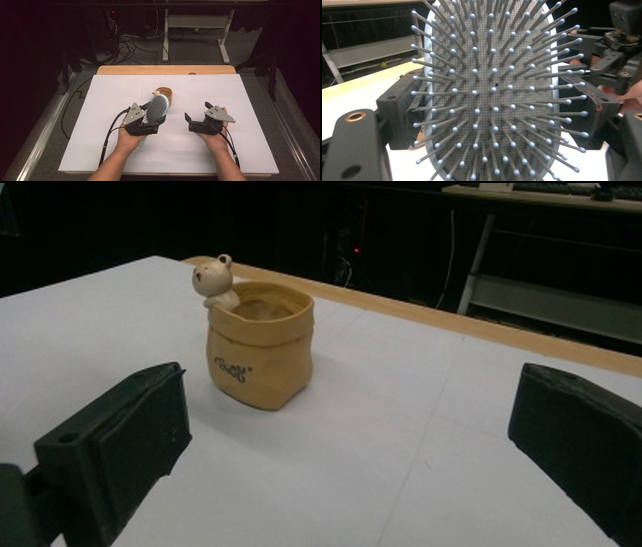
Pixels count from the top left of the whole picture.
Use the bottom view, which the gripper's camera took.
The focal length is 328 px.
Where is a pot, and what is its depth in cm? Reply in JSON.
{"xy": [259, 345], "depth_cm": 21.7}
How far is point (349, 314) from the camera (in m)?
0.397
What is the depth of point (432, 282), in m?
1.662
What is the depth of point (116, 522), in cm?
6.0
